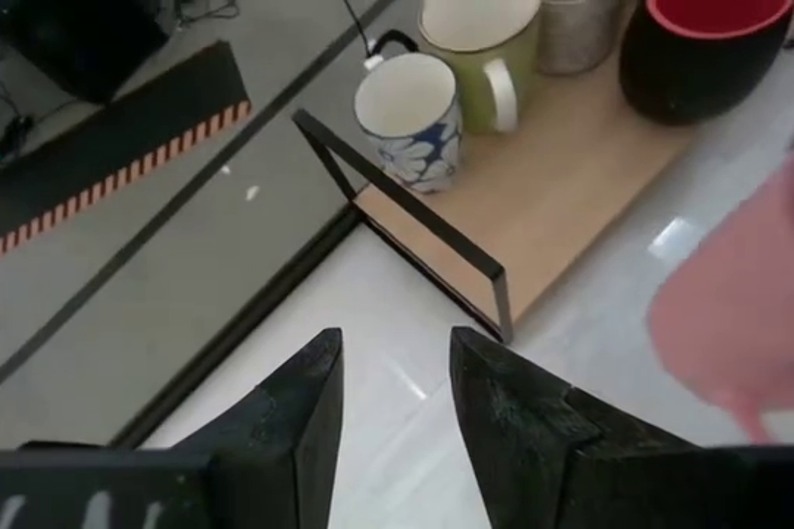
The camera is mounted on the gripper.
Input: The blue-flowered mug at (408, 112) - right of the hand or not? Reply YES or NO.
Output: YES.
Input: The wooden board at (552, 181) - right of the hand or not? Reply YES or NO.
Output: YES.
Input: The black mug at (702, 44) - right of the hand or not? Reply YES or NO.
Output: YES.
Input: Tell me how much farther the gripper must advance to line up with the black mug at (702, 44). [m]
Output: Looks like 0.260 m.
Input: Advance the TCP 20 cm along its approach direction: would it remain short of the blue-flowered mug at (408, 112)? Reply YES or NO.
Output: YES.
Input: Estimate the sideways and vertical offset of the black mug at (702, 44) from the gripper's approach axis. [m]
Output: You'd move 0.222 m right and 0.090 m up.
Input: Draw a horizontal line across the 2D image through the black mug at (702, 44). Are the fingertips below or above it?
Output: In the 2D image, the fingertips are below the black mug at (702, 44).
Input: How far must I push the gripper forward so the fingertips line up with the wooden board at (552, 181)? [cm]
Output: Roughly 32.5 cm.
